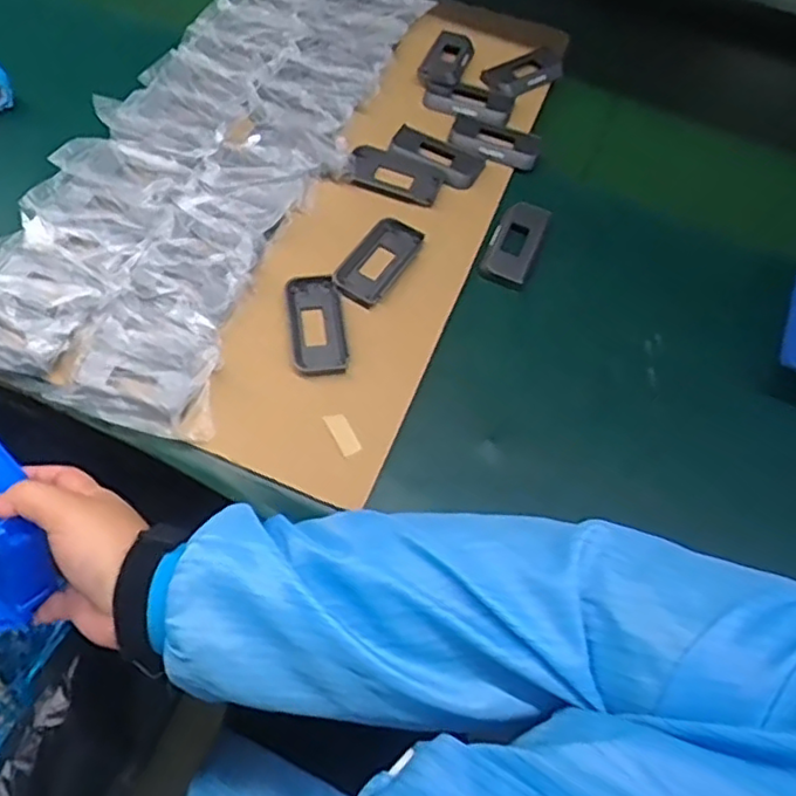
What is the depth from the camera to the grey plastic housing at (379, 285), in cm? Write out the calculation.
Opposite edges: (407, 225), (346, 297)
Actual span parallel to the image plane ≈ 6.8 cm
Span in pixels = √((407 − 346)² + (297 − 225)²) = 94 px
Focal length ≈ 720 px
Distance = focal length × actual span ÷ span in pixels = 720 × 6.8 ÷ 94 = 52.1 cm
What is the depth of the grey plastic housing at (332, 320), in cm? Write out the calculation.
Opposite edges: (312, 277), (323, 375)
Actual span parallel to the image plane ≈ 6.8 cm
Span in pixels = √((323 − 312)² + (375 − 277)²) = 99 px
Distance = focal length × actual span ÷ span in pixels = 720 × 6.8 ÷ 99 = 49.5 cm
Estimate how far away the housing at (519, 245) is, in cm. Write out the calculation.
Opposite edges: (533, 204), (499, 282)
Actual span parallel to the image plane ≈ 6.3 cm
Span in pixels = √((533 − 499)² + (282 − 204)²) = 85 px
Distance = focal length × actual span ÷ span in pixels = 720 × 6.3 ÷ 85 = 53.4 cm
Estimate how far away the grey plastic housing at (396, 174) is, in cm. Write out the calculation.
Opposite edges: (351, 161), (439, 189)
Actual span parallel to the image plane ≈ 7.3 cm
Span in pixels = √((439 − 351)² + (189 − 161)²) = 92 px
Distance = focal length × actual span ÷ span in pixels = 720 × 7.3 ÷ 92 = 57.1 cm
